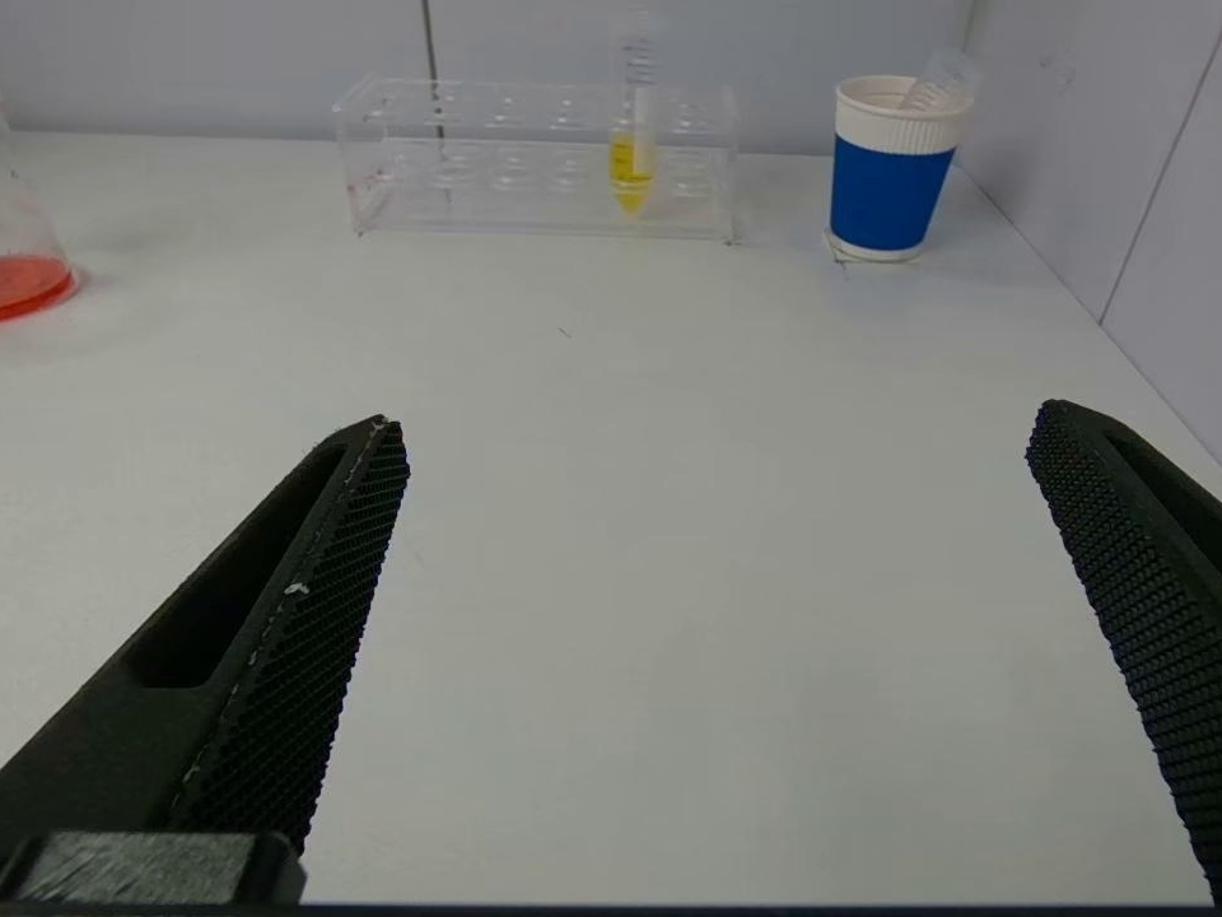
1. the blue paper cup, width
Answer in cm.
Maybe 6.3 cm.
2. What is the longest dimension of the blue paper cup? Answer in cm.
Around 11.1 cm, longest side.
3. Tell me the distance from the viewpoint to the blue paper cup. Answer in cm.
Its depth is about 45.3 cm.
